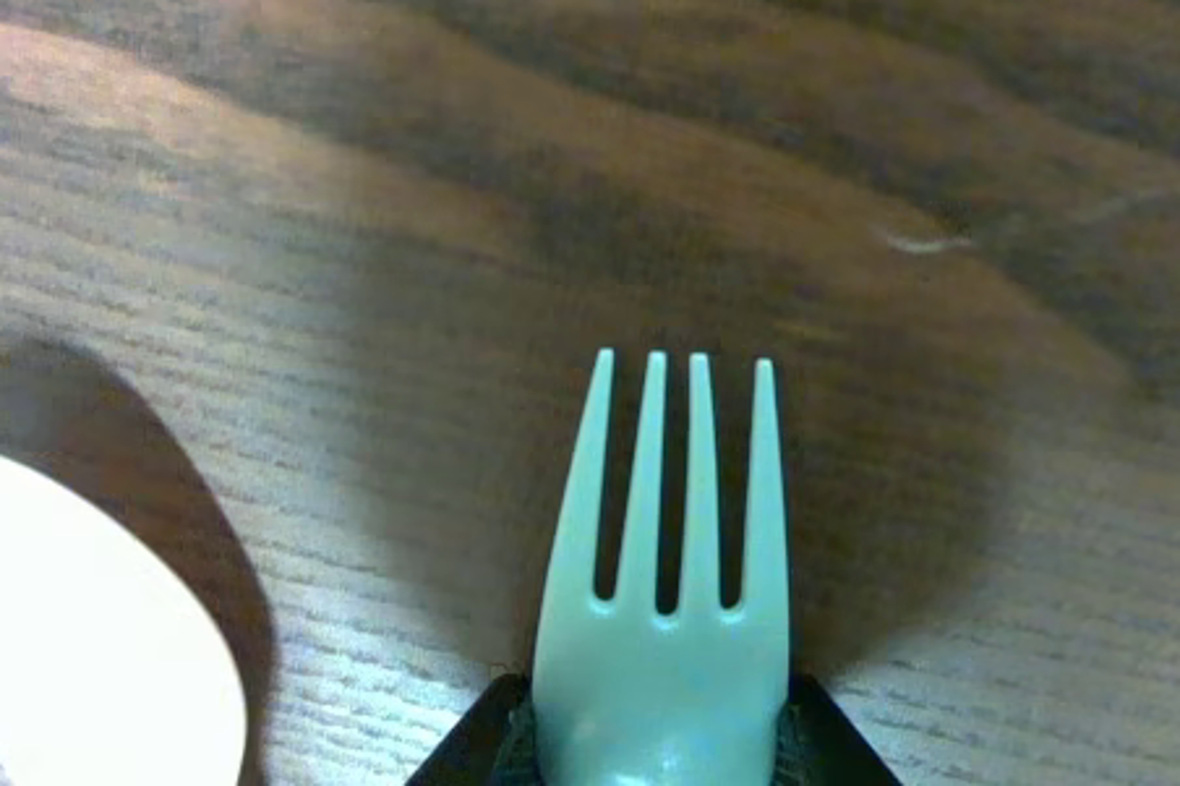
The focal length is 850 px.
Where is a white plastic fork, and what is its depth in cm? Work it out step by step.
Position in the image: (656, 682)
Opposite edges: (541, 620), (787, 620)
Apparent size = 787 − 541 = 246 px
Actual size ≈ 2.5 cm
Distance = focal length × actual size / apparent size = 850 × 2.5 / 246 = 8.6 cm
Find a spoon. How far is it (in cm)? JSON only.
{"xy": [71, 633], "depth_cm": 8.9}
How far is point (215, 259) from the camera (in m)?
0.09
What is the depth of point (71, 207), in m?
0.09
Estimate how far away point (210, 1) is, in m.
0.08
